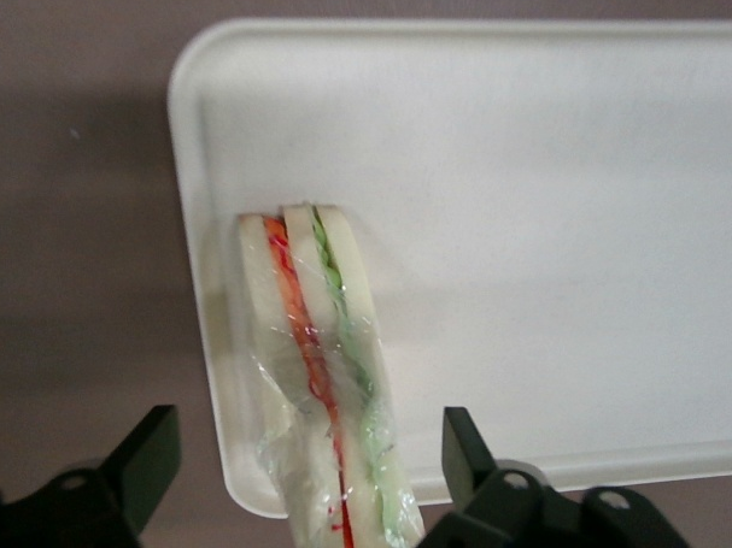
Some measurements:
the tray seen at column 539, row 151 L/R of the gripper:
Right.
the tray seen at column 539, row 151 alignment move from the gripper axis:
Right 10 cm, up 10 cm.
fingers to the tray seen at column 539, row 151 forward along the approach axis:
7 cm.
